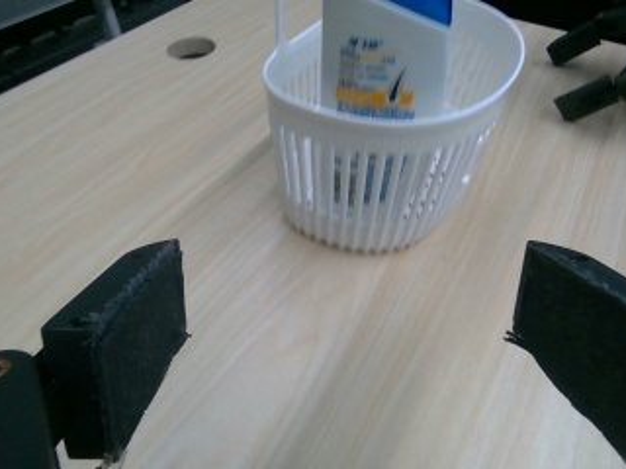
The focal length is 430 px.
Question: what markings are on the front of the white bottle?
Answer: It has blue lettering, a yellow-orange band and a dark curved stroke.

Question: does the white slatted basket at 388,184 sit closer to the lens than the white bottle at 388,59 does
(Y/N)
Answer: N

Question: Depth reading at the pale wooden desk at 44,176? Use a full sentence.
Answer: The camera is separated from the pale wooden desk at 44,176 by 30.8 centimetres.

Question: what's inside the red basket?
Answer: Basket is white; a white bottle's inside

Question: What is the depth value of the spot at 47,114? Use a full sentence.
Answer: From the look of it, the spot at 47,114 is 35.7 centimetres from the camera.

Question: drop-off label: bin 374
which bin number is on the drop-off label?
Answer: bin 374

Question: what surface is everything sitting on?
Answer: a light wood-grain tabletop

